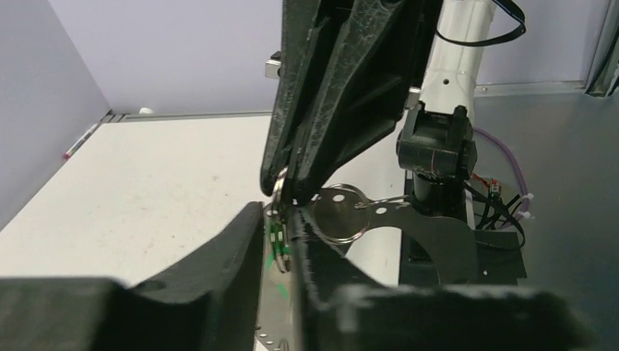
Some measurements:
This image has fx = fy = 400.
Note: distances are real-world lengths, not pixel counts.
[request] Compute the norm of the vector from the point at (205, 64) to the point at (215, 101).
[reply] Around 91 mm
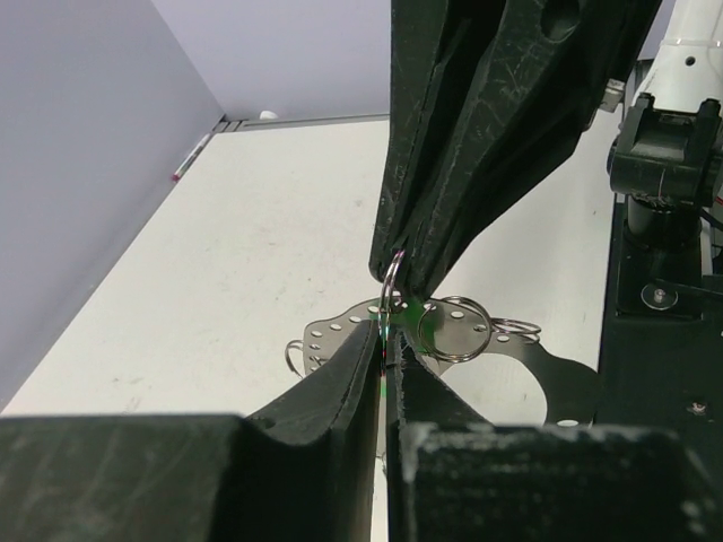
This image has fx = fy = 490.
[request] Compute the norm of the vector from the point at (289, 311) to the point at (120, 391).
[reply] Around 227 mm
